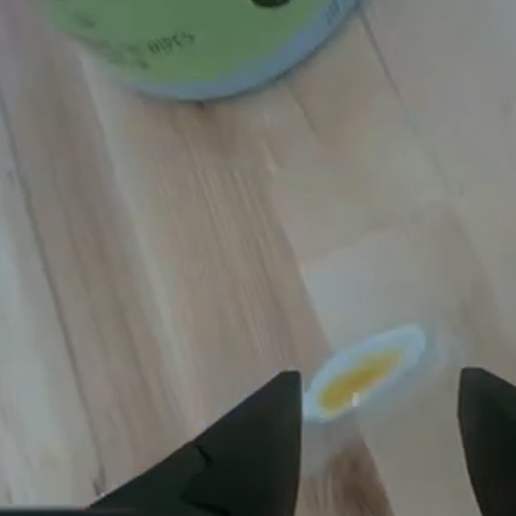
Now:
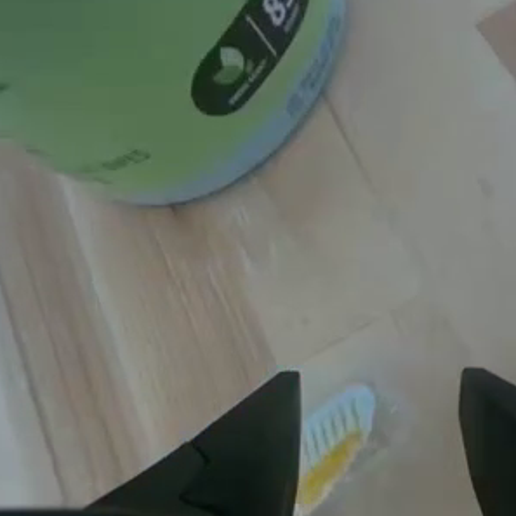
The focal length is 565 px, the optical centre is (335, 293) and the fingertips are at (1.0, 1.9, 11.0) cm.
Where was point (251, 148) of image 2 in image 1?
[286, 50]
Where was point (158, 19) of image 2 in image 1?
out of view
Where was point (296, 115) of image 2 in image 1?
[332, 23]
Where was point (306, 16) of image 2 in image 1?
out of view
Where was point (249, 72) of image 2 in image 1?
out of view
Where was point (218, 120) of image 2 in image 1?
[263, 14]
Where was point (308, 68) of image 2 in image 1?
out of view
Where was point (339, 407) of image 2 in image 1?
[359, 327]
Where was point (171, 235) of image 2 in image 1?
[197, 133]
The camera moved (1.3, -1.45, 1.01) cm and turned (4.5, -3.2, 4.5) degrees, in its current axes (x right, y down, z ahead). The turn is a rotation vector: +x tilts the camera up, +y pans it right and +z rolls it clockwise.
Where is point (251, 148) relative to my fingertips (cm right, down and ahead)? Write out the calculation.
Same point in image 1: (286, 50)
Lens distortion: small
Corrected for the turn = (286, 50) rotated by (-4.5, 3.2, -4.5) degrees = (302, 105)
Disparity in x = 302 - 251 = 51 px
Pixels from centre = 302 - 335 = -33 px
Depth = (focal length * move right - pixels from centre * move ahead) / disparity = (565 * 1.3 - (-33) * 1.01) / 51 = (734.5 - (-33.33)) / 51 = 767.83 / 51 = 15.1 cm
Right of the camera = (x - centre x) * depth / focal length = (251 - 335) * 15.1 / 565 = -2.2 cm
Down from the camera = (y - centre y) * depth / focal length = (148 - 293) * 15.1 / 565 = -3.9 cm
From the fingertips = (right, down, depth) - fingertips = (-2.2, -3.9, 15.1) - (1.0, 1.9, 11.0) = (-3.2, -5.8, 4.1) cm
Would closing now pinch that exact spot? no
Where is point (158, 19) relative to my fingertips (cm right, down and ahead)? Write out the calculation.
Same point in image 1: out of view, so can't triangulate
Estimated depth: about 10.3 cm
Right of the camera = (x - centre x) * depth / focal length = (158 - 335) * 10.3 / 565 = -3.2 cm
Down from the camera = (y - centre y) * depth / focal length = (19 - 293) * 10.3 / 565 = -5.0 cm
From the fingertips = (right, down, depth) - fingertips = (-3.2, -5.0, 10.3) - (1.0, 1.9, 11.0) = (-4.2, -6.9, -0.7) cm
Would closing now pinch that exact spot? no
